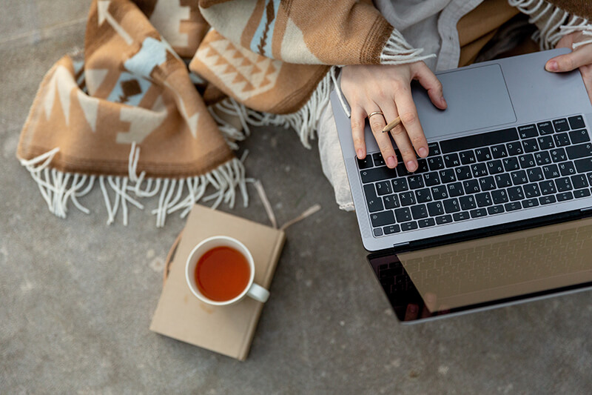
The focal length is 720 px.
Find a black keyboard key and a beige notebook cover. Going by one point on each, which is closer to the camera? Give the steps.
Black keyboard key: at (479, 140), depth ≈ 82.9 cm
Beige notebook cover: at (208, 317), depth ≈ 101.2 cm
Compare the depths: 82.9 < 101.2
Closer: black keyboard key
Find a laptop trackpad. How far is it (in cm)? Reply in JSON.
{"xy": [466, 101], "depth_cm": 83.9}
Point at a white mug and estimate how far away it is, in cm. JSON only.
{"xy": [237, 246], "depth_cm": 96.7}
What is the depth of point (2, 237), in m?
1.07
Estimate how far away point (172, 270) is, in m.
1.03
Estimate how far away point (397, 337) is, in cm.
104.1
